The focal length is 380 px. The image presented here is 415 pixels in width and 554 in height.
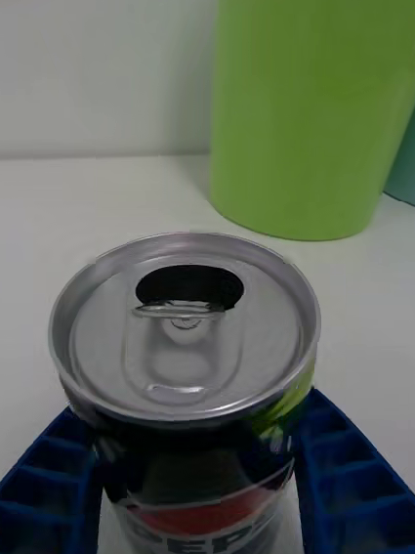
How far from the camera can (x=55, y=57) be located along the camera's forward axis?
1.132ft

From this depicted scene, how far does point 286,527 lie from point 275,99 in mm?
225

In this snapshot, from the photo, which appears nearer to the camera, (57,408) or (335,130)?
(57,408)

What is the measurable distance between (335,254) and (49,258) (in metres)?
0.20

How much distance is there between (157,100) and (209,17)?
0.09 m

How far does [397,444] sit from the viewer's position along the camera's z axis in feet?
0.54

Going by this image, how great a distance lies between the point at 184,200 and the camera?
1.102 feet

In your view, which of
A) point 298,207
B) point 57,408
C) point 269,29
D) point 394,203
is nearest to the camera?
point 57,408

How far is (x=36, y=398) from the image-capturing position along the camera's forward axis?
0.570ft

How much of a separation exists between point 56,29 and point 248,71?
0.21 meters

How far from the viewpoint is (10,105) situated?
14.23 inches

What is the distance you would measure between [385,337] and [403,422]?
55 millimetres

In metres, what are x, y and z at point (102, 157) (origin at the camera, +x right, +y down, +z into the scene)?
(-0.113, -0.128, 0.405)

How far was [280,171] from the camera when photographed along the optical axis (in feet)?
0.86

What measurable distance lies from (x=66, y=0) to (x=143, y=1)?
6.6 cm

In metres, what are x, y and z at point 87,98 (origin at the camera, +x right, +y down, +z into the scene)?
(-0.118, -0.176, 0.370)

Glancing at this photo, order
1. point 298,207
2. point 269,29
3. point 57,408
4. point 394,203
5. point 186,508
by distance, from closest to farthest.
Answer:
point 186,508 < point 57,408 < point 269,29 < point 298,207 < point 394,203

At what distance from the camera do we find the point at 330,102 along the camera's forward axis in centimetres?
23.1

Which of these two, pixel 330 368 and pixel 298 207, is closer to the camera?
pixel 330 368

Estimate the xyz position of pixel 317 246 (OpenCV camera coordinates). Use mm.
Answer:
(83, -23, 291)

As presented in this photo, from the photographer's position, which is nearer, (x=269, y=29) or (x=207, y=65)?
(x=269, y=29)

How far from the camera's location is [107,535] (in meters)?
0.13

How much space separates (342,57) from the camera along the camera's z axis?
0.22 metres
